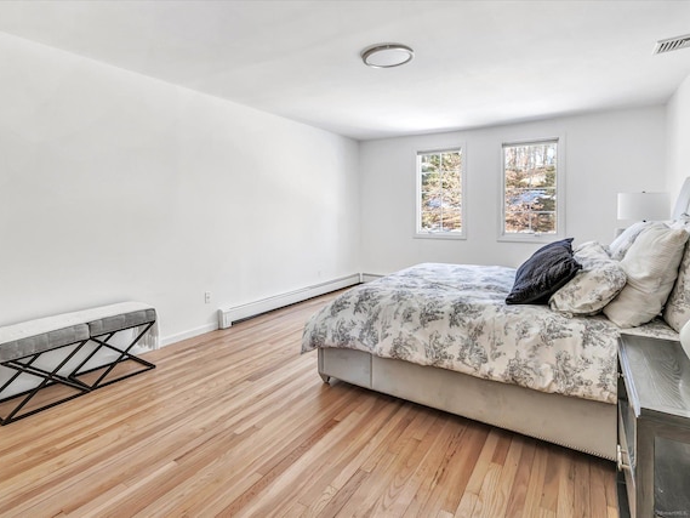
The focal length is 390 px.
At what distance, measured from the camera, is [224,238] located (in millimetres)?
4336

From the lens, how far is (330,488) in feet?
6.00

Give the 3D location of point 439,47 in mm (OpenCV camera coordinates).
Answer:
(693, -1557, 2932)

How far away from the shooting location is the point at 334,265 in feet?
20.7

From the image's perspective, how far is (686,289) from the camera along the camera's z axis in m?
1.86

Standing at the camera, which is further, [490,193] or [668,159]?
[490,193]

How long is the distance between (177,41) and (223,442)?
2649 millimetres

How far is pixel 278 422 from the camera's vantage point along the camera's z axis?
2.38 metres

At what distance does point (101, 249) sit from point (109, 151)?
82 centimetres

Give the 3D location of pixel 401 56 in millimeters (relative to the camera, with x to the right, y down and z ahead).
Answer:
(428, -1539, 3009)

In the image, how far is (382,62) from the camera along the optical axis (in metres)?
3.11

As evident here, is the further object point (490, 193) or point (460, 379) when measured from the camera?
point (490, 193)

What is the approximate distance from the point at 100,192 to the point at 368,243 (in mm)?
4431

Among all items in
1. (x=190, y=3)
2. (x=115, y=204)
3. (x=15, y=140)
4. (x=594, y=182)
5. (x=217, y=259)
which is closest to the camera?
(x=190, y=3)

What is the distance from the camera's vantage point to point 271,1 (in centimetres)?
223

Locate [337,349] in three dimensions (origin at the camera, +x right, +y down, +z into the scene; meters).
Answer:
(-0.06, 0.65, 2.80)

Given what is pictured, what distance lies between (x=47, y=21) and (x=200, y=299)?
2565mm

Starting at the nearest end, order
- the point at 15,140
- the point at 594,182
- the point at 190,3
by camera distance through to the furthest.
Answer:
the point at 190,3
the point at 15,140
the point at 594,182

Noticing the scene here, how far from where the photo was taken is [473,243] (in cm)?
589

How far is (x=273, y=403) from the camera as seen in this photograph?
2.62 m

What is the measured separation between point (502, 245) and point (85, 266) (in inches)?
198

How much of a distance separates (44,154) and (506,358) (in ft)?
11.1

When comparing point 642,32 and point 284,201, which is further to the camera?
point 284,201
